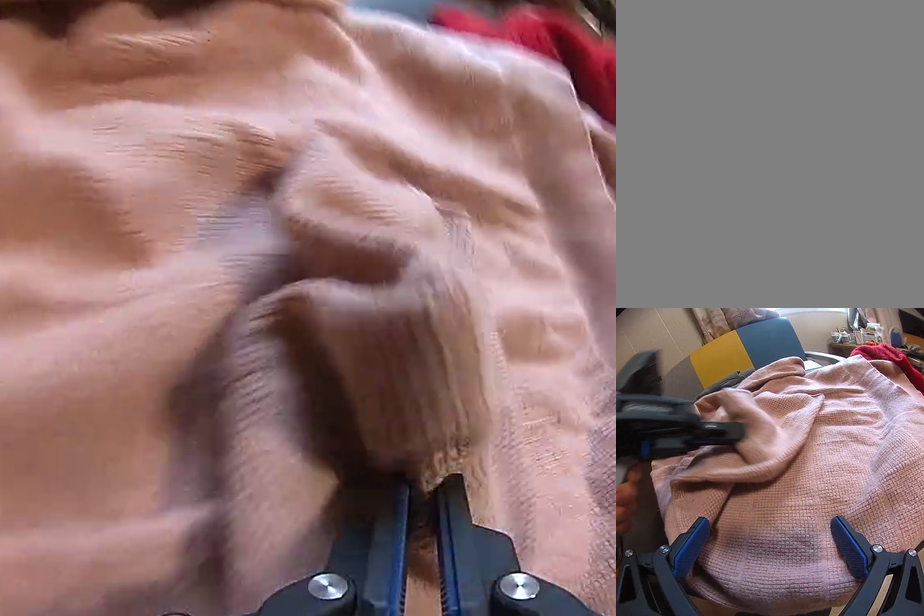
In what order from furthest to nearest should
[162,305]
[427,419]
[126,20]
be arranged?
[126,20] > [162,305] > [427,419]

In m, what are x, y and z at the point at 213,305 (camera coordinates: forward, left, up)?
(0.150, 0.029, 0.001)

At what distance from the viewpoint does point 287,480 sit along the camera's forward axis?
4.46 inches

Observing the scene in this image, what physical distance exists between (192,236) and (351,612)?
0.13 metres

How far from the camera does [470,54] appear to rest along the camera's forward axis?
0.28 metres

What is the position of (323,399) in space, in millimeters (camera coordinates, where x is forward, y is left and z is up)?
(122, -4, -22)

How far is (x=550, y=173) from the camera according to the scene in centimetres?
27.9

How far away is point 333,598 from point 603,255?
0.880ft

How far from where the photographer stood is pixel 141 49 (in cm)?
19.1

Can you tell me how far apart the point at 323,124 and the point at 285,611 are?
0.19 meters

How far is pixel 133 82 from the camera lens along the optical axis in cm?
19.2

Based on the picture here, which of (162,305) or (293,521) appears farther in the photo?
(162,305)

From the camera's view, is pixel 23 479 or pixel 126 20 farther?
pixel 126 20

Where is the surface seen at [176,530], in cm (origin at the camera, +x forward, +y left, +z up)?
(12.0, 3.7, -5.7)

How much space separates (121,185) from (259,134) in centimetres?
6.0

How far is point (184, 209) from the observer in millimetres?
169

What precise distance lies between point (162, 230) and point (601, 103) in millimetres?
366

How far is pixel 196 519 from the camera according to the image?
123 mm

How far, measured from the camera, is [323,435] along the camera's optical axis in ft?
0.39

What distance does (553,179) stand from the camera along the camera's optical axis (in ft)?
0.91

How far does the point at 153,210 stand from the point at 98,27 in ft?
0.33

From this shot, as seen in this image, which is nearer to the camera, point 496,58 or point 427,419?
point 427,419

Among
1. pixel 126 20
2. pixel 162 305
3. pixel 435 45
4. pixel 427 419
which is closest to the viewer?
pixel 427 419
